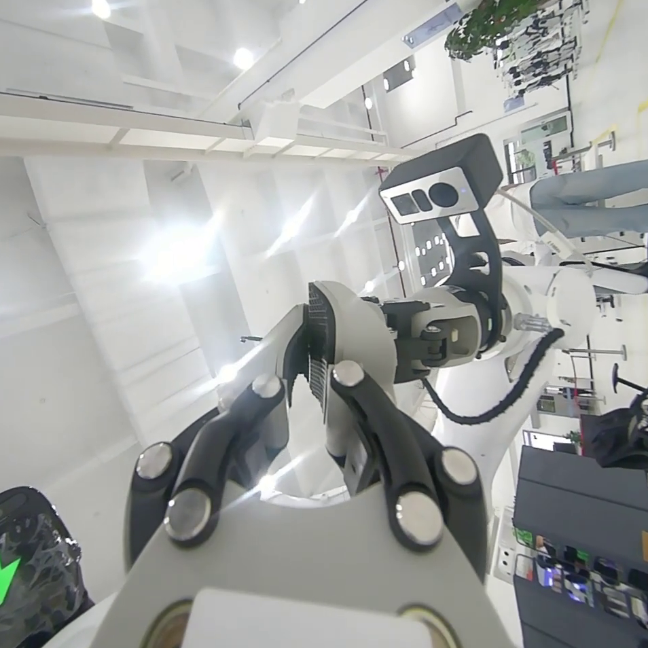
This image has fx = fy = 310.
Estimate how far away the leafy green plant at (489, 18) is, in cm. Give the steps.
Actual size: about 54.4 cm
Edge pixels: (478, 4), (504, 35)
Apparent size = sqrt((504 - 478)^2 + (35 - 4)^2) = 40 px
Depth = focal length * actual size / apparent size = 310 * 54.4 / 40 = 421.6 cm
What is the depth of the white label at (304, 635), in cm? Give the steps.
Actual size: about 3.7 cm
Edge pixels: (185, 635), (429, 635)
Apparent size = 429 - 185 = 244 px
Depth = focal length * actual size / apparent size = 310 * 3.7 / 244 = 4.7 cm
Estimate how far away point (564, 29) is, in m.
4.363
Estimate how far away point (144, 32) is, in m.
4.037
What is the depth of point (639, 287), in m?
1.925
